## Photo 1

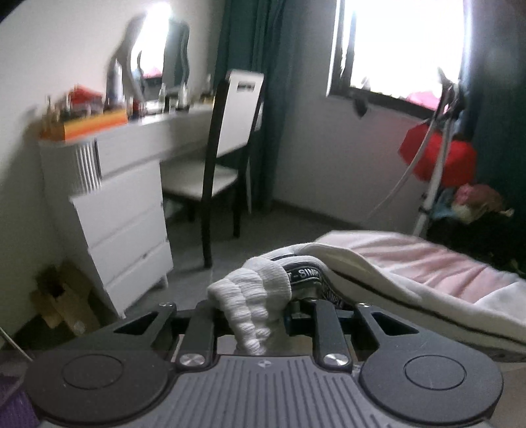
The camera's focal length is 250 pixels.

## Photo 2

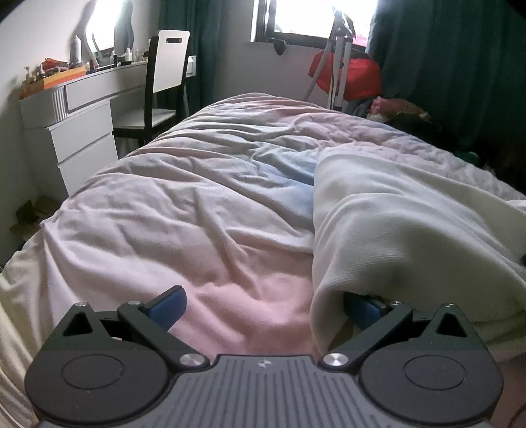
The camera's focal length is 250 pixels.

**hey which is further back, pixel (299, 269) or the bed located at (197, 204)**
bed located at (197, 204)

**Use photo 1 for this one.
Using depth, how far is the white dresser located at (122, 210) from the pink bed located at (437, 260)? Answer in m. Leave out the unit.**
0.886

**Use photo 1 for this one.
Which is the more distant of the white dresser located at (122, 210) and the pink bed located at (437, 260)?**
white dresser

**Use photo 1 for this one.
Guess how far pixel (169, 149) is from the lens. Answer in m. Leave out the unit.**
0.845

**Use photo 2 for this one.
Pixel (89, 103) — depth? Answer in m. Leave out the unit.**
0.778

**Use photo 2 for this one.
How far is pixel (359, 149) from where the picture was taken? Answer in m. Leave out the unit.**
0.467

